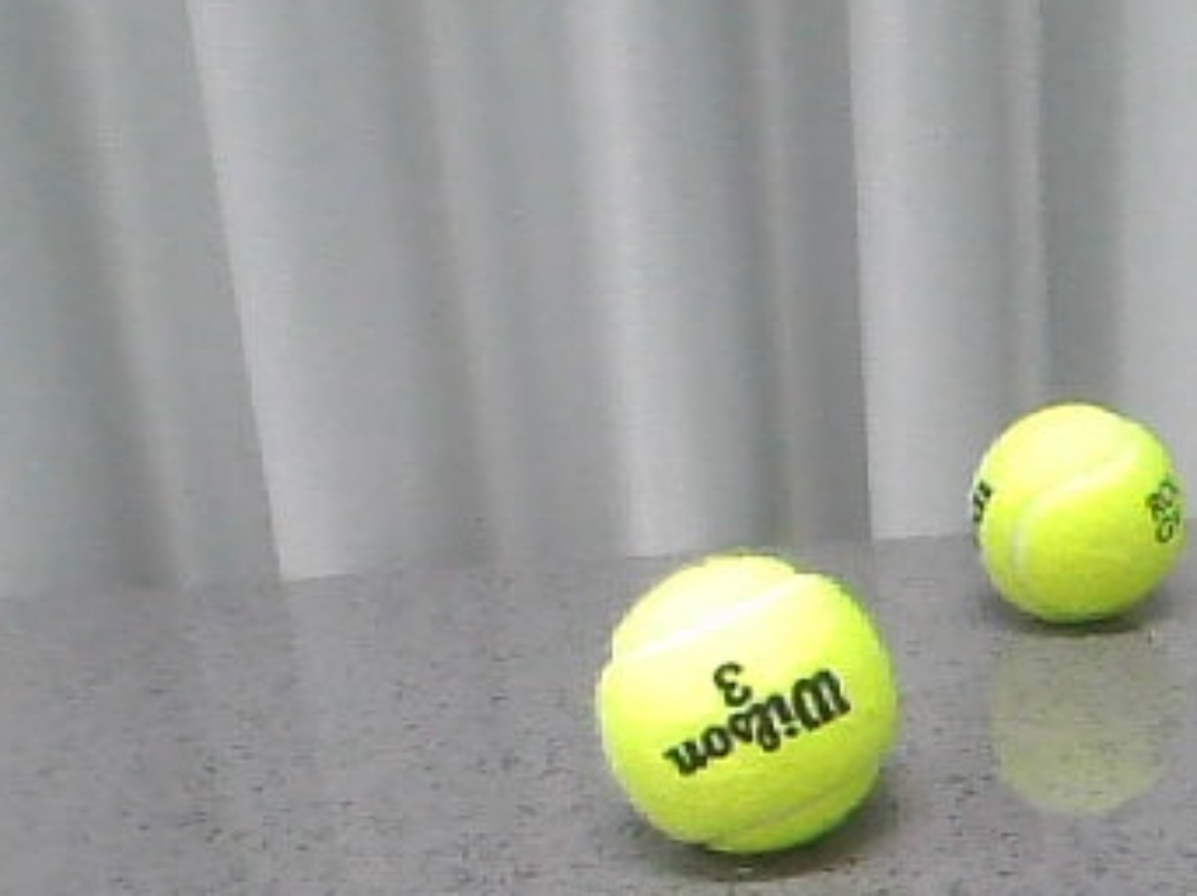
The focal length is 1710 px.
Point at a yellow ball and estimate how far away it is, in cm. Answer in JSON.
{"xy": [747, 698], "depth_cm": 36.8}
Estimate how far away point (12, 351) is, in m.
0.650
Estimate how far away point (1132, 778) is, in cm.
42.9
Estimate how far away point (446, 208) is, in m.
0.657
